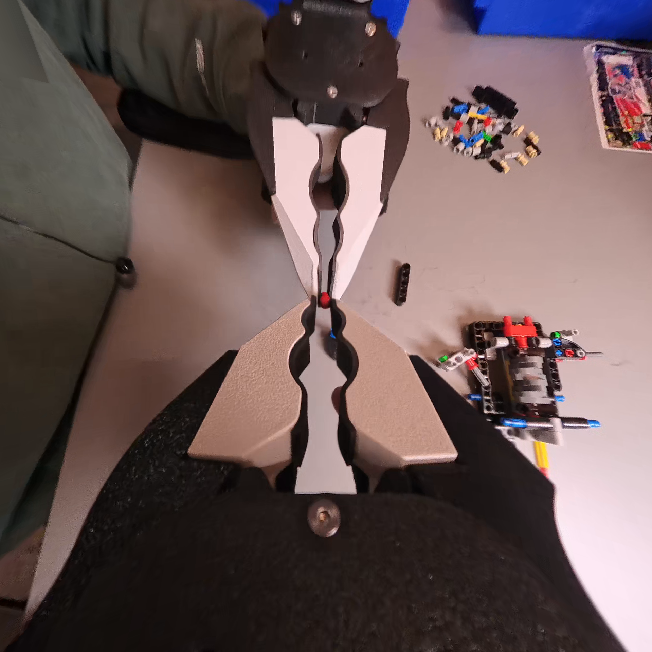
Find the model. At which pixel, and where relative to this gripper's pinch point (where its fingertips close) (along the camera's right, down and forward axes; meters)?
(518, 374), offset (0.138, 0.049, 0.043)

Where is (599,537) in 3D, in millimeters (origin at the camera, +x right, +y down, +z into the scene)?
(189, 146, 189)

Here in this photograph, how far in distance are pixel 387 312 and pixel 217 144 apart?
0.790ft

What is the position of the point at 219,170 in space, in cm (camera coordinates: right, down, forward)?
(-11.0, -16.1, 28.3)

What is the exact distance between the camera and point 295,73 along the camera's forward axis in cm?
14.5

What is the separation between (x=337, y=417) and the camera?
0.698 ft

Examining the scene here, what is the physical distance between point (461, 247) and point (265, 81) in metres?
0.20

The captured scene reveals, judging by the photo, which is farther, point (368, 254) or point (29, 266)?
point (368, 254)

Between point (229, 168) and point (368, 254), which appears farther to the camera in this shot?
point (229, 168)

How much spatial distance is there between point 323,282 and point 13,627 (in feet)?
1.22

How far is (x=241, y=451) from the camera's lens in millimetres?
64

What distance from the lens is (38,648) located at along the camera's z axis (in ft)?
0.13

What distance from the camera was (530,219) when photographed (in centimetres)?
26.6

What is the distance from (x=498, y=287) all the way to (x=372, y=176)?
0.17 metres

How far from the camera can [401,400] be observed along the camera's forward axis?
7.8 cm

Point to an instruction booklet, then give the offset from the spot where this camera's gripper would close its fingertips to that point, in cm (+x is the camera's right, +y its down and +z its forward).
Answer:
(624, 106), offset (33.8, -23.5, 15.7)

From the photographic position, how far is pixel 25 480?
0.19 m

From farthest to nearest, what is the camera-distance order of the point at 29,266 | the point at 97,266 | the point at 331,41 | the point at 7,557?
the point at 7,557 > the point at 97,266 > the point at 29,266 > the point at 331,41

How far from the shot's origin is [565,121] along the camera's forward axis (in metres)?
0.30
